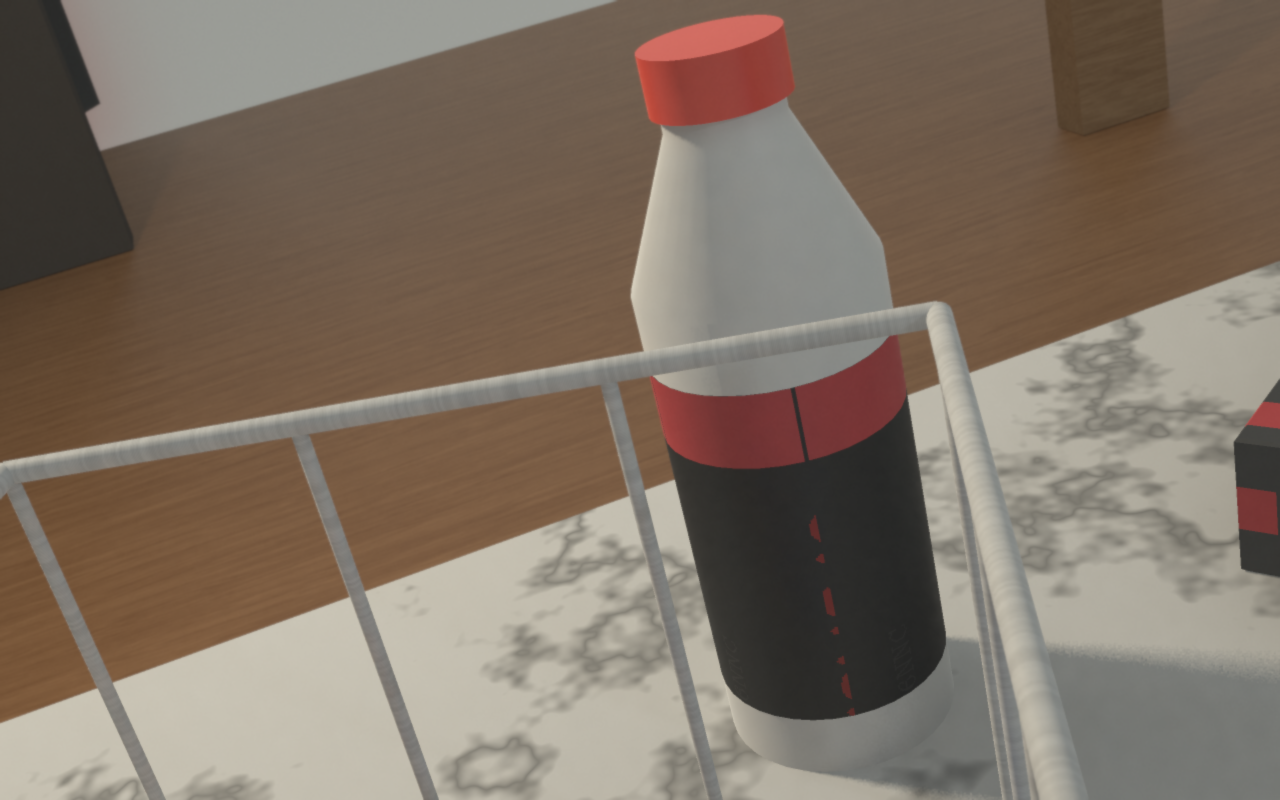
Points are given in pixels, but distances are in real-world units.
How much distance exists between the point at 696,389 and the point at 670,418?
0.015m

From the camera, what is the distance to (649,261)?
30.7 cm

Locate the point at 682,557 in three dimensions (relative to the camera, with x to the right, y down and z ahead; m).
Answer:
(0.012, 0.046, 0.439)

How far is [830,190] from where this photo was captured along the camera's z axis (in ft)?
0.986

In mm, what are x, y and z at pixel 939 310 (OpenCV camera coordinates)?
(51, -15, 253)

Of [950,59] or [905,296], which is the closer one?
[905,296]

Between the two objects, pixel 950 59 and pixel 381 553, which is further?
pixel 950 59

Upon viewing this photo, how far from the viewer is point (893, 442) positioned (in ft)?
1.037

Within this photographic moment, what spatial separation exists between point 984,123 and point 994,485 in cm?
278.3

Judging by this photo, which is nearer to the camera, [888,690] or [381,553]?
[888,690]

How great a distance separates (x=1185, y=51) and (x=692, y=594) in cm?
288.3

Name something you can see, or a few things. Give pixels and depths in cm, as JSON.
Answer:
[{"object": "bottle", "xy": [787, 427], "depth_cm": 30.3}]

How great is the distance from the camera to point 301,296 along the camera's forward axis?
2.837 m

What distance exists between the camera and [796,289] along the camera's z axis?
11.53 inches

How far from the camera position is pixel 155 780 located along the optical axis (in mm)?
318

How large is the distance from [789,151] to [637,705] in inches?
6.13

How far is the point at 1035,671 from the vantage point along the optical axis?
0.534 feet

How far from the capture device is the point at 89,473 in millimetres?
2294
